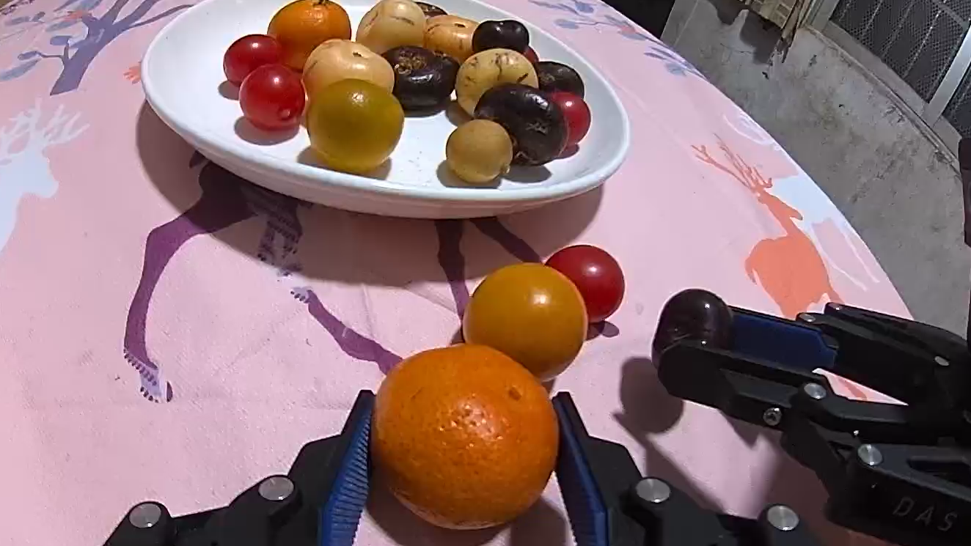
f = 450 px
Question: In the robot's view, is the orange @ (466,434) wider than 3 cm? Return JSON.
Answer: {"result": true}

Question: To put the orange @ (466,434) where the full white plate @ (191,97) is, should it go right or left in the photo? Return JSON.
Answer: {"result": "left"}

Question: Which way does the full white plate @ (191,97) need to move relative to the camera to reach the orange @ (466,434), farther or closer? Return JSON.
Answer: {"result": "closer"}

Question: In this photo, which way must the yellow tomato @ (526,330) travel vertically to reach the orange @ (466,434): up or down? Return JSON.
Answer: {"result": "down"}

